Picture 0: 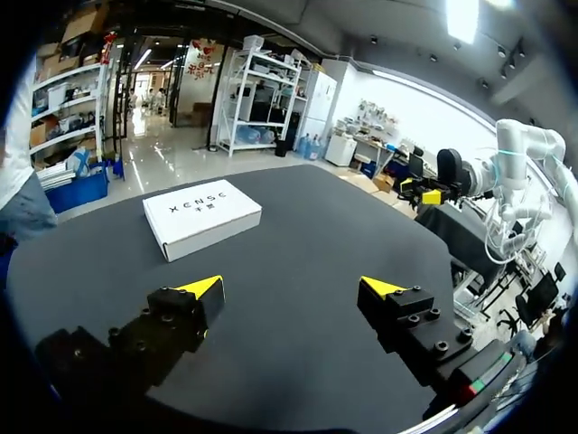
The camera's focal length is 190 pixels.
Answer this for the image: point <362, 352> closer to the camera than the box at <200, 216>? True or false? true
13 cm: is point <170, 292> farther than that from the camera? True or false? false
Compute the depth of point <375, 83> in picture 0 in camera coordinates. approximately 382.6 cm
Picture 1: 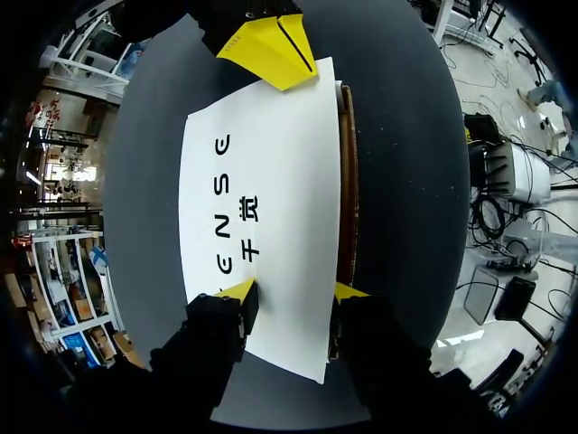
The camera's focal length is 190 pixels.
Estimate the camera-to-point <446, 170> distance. approximately 11.2 cm
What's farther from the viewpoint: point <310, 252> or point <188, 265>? point <188, 265>
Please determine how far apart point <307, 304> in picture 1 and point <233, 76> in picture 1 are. approximately 23.0 cm
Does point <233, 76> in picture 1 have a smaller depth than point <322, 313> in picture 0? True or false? true
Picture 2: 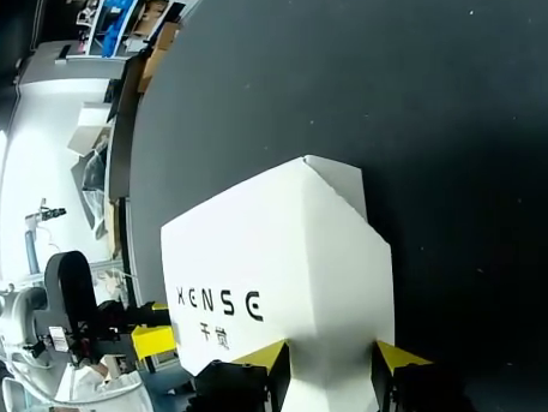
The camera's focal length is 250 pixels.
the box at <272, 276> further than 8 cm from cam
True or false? true
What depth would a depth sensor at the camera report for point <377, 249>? approximately 10.2 cm
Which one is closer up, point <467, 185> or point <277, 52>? point <467, 185>
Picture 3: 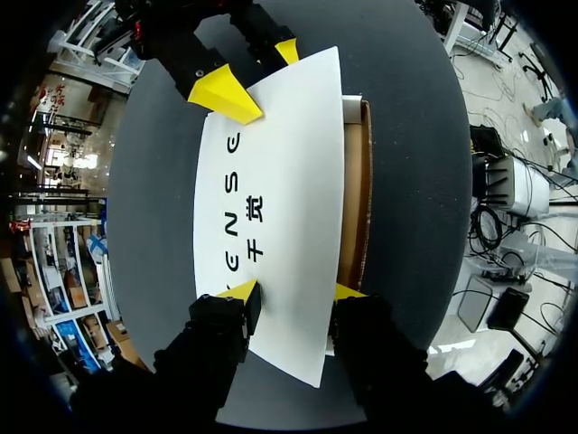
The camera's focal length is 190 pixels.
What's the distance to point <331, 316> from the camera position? approximately 7.9 cm
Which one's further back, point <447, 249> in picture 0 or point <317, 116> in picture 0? point <317, 116> in picture 0
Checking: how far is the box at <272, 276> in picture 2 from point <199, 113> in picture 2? approximately 25.2 cm
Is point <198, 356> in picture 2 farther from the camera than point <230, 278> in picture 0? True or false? false
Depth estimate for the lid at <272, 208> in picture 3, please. approximately 9.8 cm
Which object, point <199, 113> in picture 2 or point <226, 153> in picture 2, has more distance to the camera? point <199, 113> in picture 2
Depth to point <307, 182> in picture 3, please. approximately 8.5 cm
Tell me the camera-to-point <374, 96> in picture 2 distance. approximately 11.9 cm
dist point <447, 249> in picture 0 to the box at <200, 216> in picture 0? approximately 73.5 cm
